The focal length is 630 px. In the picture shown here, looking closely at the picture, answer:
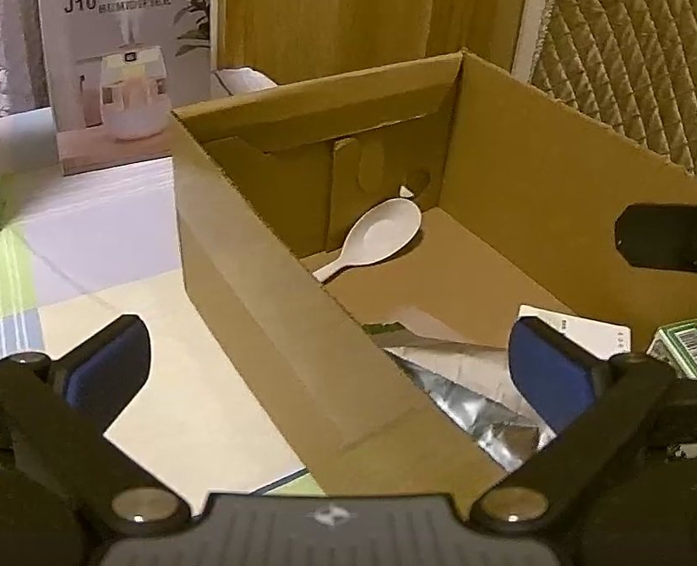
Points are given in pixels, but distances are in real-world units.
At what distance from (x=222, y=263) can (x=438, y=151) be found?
0.21m

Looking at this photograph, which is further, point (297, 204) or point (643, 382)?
point (297, 204)

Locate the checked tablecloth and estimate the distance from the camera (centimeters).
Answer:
(23,276), 38.2 centimeters

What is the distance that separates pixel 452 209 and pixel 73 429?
419mm

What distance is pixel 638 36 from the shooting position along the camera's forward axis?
2.231 ft

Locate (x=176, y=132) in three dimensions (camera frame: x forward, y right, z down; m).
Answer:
(0.305, -0.087, -0.075)

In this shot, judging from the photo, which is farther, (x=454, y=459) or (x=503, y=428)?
(x=503, y=428)

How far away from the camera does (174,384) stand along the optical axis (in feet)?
1.11

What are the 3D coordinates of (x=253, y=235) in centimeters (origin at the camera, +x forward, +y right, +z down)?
(25.1, -3.8, -1.9)

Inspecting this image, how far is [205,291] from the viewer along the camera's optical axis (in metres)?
0.35

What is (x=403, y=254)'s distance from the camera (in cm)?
43.9

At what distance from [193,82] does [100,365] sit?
1.351 ft

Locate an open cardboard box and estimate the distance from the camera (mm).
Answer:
[259,276], 261 mm

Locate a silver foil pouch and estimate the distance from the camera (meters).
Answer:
(462,394), 0.254 meters

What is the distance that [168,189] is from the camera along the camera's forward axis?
473mm

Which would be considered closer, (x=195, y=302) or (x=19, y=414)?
(x=19, y=414)

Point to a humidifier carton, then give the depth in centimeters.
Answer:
[128, 40], 42.6 centimeters

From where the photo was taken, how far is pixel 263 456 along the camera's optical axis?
0.31 metres

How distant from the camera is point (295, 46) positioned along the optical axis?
685mm

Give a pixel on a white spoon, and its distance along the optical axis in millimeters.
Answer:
(373, 238), 427 millimeters

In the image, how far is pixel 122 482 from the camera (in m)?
0.07

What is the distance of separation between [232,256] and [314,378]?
73mm

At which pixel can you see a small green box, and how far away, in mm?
(694, 352), 290 mm
